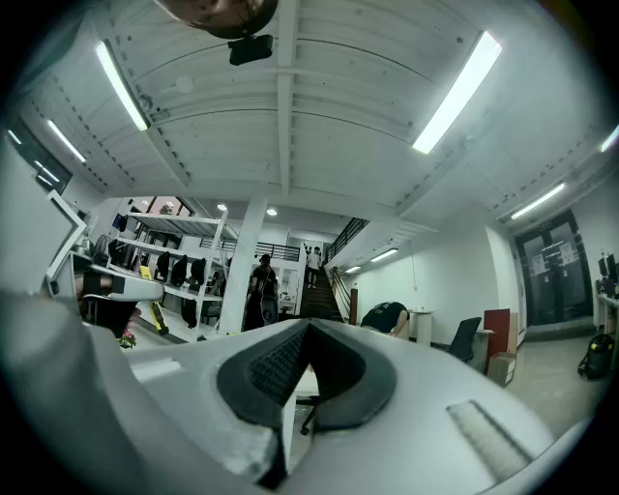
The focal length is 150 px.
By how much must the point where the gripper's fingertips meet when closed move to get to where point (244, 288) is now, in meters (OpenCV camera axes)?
(-0.835, 0.469, 1.664)

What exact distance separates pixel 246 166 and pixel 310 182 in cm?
100.8

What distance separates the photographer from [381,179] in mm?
1876

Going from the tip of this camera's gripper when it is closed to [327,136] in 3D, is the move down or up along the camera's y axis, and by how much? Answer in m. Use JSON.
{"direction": "up", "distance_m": 1.306}

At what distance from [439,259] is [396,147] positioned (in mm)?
2449

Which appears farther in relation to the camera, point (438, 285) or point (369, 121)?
point (438, 285)

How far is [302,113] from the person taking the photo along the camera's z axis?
3.868 feet

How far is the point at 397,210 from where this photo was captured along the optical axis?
7.745 feet

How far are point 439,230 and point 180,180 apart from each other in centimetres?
500.6

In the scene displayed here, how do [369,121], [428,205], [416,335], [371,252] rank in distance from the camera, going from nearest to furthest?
[369,121] → [428,205] → [416,335] → [371,252]

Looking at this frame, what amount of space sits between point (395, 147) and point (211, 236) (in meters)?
2.668

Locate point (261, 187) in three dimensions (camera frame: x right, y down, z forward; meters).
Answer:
(-0.779, -0.997, 2.230)

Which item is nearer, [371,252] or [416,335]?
[416,335]

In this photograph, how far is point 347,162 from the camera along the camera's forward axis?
5.658ft

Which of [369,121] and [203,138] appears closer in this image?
[369,121]

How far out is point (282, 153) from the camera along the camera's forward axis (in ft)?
4.945

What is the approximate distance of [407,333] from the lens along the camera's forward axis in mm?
2696

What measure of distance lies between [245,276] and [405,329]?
346.9 centimetres

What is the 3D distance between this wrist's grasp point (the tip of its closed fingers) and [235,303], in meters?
1.859

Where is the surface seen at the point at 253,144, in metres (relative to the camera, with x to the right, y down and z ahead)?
(-0.702, -1.314, 1.569)

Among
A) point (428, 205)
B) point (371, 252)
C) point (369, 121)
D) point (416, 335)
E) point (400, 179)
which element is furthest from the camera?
point (371, 252)

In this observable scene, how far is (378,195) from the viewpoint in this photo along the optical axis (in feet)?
7.260

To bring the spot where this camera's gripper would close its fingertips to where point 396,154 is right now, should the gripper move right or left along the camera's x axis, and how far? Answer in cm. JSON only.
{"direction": "right", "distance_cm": 105.5}

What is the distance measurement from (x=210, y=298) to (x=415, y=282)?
13.090 ft

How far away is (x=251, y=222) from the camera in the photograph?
1991mm

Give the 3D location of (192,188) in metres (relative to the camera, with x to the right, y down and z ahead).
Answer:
(-2.099, -1.087, 2.132)

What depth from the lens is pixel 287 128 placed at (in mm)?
1212
